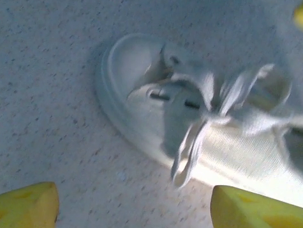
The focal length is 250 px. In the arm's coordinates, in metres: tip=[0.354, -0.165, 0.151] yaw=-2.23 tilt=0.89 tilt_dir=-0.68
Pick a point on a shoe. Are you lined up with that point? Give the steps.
Shoe: pixel (181, 113)
Going straight down, the gripper lands at: (131, 209)
Error right in the image ~ 0.039 m
Error up in the image ~ 0.068 m
Image right, in the arm's axes = (cos(yaw), sin(yaw)) = (cos(-2.23), sin(-2.23)) = (-0.612, -0.790)
Image up, in the arm's axes = (-sin(yaw), cos(yaw)) = (0.790, -0.612)
Move = error right * image right + error up * image up = 0.039 * (-0.612, -0.790) + 0.068 * (0.790, -0.612) = (0.030, -0.072) m
Goal = tip + move = (0.354, -0.165) + (0.030, -0.072) = (0.384, -0.237) m
Length of the move = sqrt(0.030**2 + (-0.072)**2) = 0.078 m
Lined up (within 0.02 m)? 0.078 >= 0.02, so no
